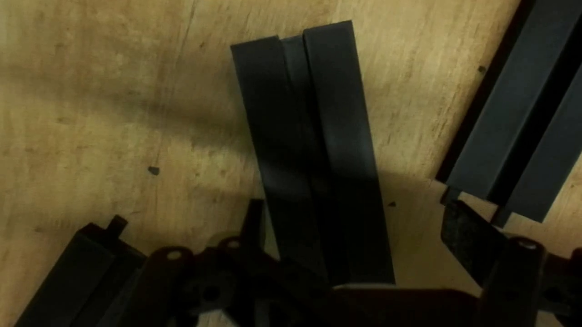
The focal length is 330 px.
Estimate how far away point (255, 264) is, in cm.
9.9
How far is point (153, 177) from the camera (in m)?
0.196
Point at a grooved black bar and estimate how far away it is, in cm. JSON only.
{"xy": [330, 40], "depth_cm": 17.2}
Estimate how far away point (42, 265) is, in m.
0.203
